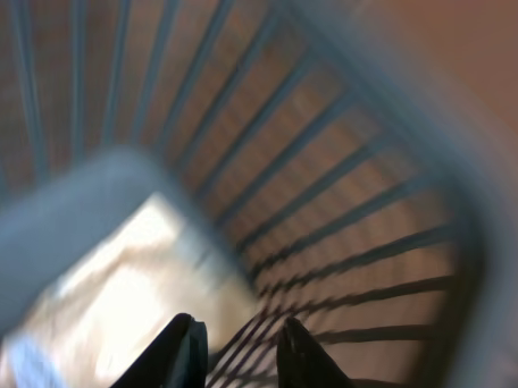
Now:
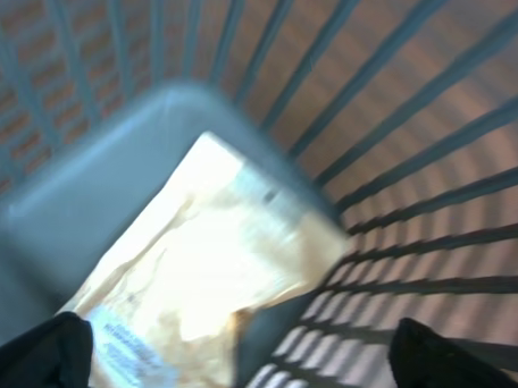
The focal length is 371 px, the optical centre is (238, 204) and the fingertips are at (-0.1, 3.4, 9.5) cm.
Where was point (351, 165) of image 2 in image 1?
[269, 232]
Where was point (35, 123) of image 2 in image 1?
out of view
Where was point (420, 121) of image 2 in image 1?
[322, 202]
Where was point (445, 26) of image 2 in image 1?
[337, 134]
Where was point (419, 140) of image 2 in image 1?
[321, 216]
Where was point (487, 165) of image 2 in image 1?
[366, 240]
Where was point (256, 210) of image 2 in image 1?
[190, 267]
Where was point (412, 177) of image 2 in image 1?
[313, 247]
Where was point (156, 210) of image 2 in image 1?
[96, 259]
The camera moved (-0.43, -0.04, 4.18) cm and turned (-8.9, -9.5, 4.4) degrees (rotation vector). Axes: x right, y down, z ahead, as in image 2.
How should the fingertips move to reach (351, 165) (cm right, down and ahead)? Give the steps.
Same point in image 1: (269, 232)
Lens distortion: small
Without the rotation = (269, 232) rotated by (8.9, 9.5, -4.4) degrees = (332, 169)
Parallax in x = 332 - 351 = -19 px
Pixels from centre = 332 - 238 = 94 px
Depth = (focal length · move right - pixels from centre · move ahead) / parallax = (371 · (-0.43) - 94 · 4.18) / (-19) = (-159.53 - 392.92) / (-19) = -552.45 / (-19) = 29.1 cm
Right of the camera = (x - centre x) · depth / focal length = (351 - 238) · 29.1 / 371 = 8.9 cm
Down from the camera = (y - centre y) · depth / focal length = (165 - 204) · 29.1 / 371 = -3.1 cm
Offset = (right, down, depth) - fingertips = (8.9, -3.1, 29.1) - (-0.1, 3.4, 9.5) = (9.0, -6.5, 19.6) cm
If I closed now, would that point be between the fingertips? no
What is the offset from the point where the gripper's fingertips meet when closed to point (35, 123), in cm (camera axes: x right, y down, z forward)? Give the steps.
Same point in image 1: out of view, so can't triangulate
Estimated depth ≈ 25.9 cm
Right of the camera ≈ -14.3 cm
Down from the camera ≈ -5.8 cm
Offset = (right, down, depth) - fingertips = (-14.3, -5.8, 25.9) - (-0.1, 3.4, 9.5) = (-14.2, -9.2, 16.4) cm
If I closed now, would that point be between the fingertips? no
